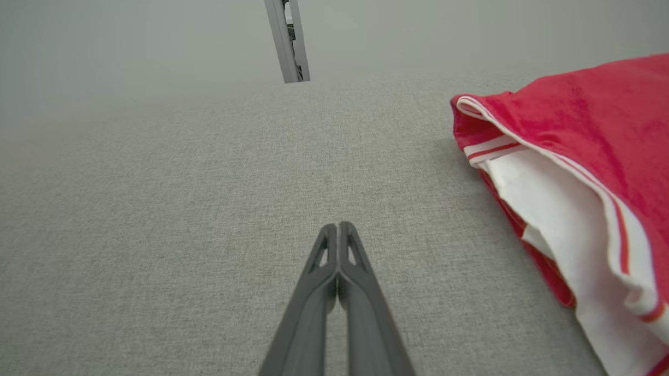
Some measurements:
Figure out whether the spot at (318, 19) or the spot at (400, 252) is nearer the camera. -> the spot at (400, 252)
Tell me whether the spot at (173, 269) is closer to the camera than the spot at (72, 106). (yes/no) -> yes
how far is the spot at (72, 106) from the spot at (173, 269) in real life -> 84.0 cm
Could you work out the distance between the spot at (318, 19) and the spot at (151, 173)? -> 53.9 cm
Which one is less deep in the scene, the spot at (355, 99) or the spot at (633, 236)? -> the spot at (633, 236)
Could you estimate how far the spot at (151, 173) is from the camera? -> 23.7 cm
